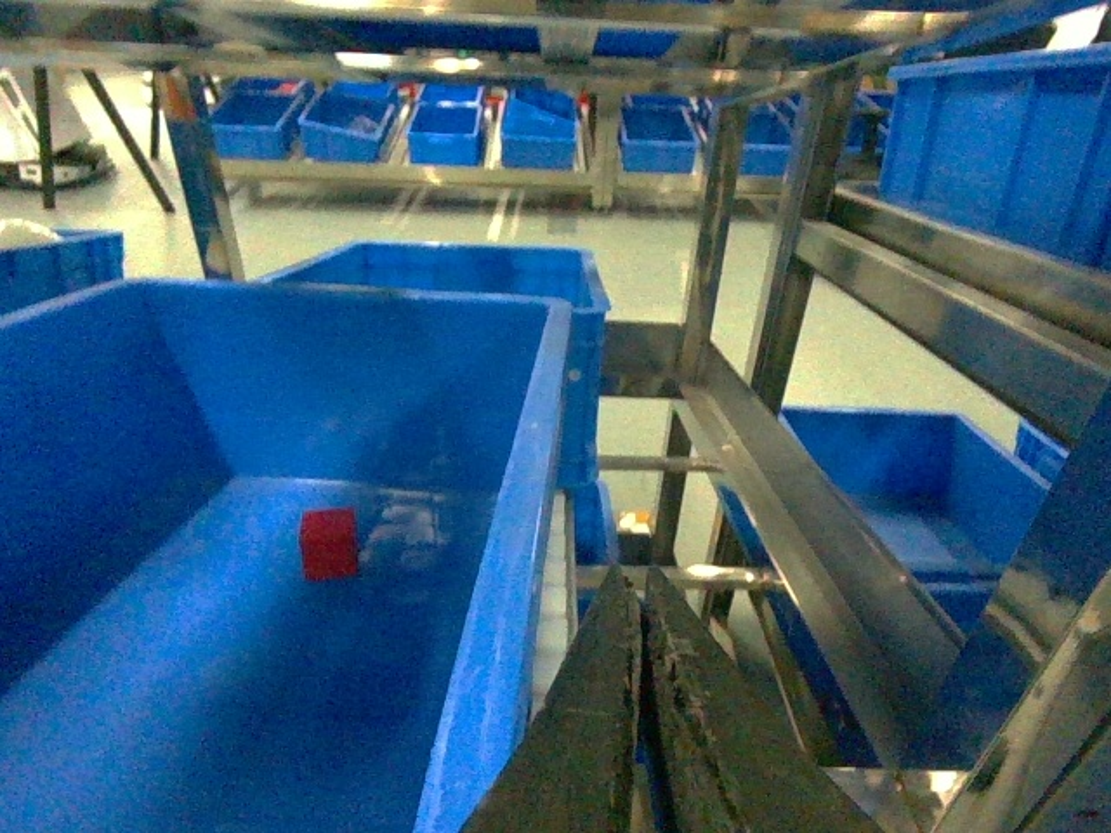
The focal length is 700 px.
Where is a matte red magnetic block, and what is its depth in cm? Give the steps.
Position in the image: (330, 542)
Opposite edges: (325, 511), (331, 578)
Size in pixels = √((331 − 325)² + (578 − 511)²) = 67 px
Real size ≈ 4.7 cm
Depth = focal length × real size / size in pixels = 700 × 4.7 / 67 = 49.1 cm
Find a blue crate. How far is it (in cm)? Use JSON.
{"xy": [1000, 137], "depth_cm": 70.9}
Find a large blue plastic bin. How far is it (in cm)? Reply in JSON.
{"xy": [195, 686], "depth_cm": 39.1}
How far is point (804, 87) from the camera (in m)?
0.75
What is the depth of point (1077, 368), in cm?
38.8
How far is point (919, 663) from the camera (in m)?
0.41
